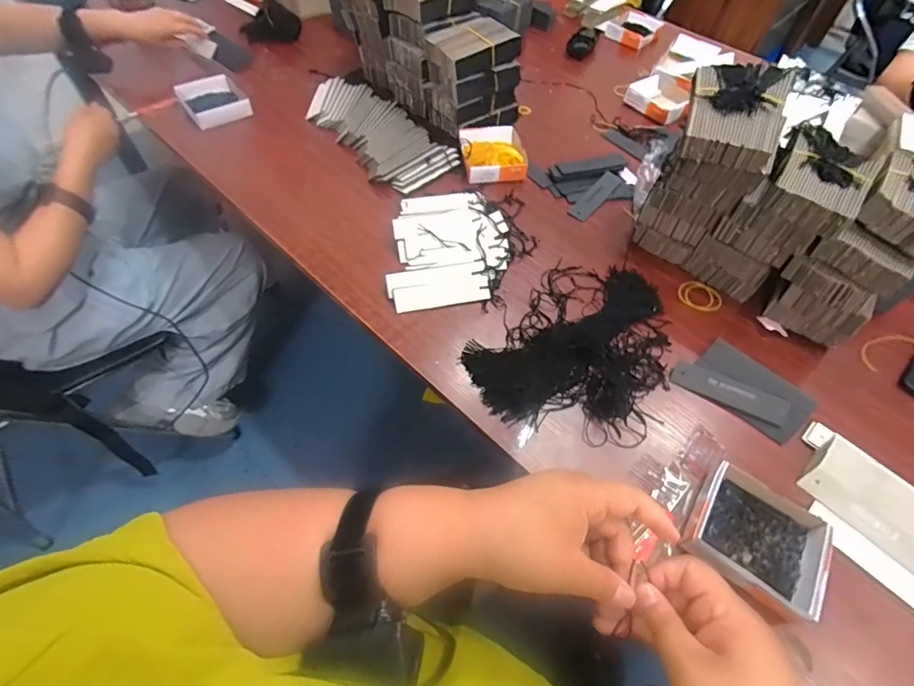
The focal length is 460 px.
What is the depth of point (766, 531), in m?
0.428
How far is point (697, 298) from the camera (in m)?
0.653
